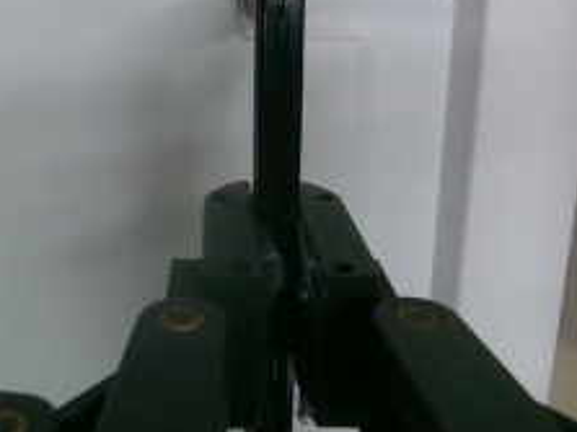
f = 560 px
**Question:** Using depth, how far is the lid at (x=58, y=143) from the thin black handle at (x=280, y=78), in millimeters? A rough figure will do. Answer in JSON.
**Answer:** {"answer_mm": 109}

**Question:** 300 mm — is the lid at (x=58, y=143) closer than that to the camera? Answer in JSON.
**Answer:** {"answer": true}

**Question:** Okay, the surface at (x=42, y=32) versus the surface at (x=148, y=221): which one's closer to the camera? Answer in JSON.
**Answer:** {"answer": "surface at (x=42, y=32)"}

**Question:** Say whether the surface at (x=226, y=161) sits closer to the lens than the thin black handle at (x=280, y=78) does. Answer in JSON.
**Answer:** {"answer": false}

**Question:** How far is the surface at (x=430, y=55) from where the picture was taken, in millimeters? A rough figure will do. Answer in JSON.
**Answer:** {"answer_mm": 206}

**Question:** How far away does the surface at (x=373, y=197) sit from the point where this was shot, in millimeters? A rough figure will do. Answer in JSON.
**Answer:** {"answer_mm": 213}

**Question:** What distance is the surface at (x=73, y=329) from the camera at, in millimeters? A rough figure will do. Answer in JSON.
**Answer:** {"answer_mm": 186}

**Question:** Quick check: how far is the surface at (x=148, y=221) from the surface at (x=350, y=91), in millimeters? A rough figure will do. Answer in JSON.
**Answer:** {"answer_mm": 84}

